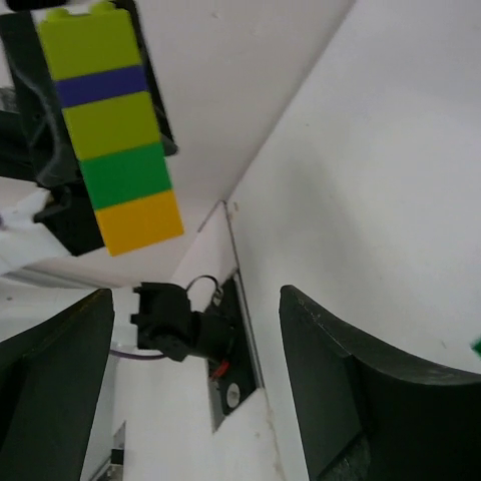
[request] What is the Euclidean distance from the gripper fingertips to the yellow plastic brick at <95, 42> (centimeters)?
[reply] ~9.6 cm.
